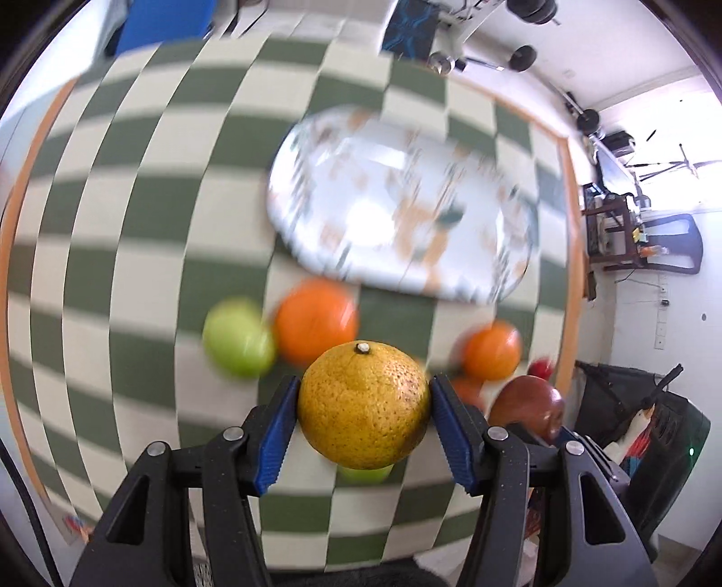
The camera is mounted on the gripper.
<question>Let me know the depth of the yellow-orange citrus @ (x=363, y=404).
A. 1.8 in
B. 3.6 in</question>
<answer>B. 3.6 in</answer>
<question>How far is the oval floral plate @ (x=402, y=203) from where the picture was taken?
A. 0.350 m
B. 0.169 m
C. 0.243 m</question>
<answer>C. 0.243 m</answer>
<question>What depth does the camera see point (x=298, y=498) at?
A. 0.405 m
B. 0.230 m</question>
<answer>B. 0.230 m</answer>
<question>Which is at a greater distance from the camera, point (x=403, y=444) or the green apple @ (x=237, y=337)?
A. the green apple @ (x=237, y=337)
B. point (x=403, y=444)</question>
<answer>A. the green apple @ (x=237, y=337)</answer>
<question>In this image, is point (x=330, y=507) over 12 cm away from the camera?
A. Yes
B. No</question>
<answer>A. Yes</answer>
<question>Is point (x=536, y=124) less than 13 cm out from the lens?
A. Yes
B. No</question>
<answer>B. No</answer>
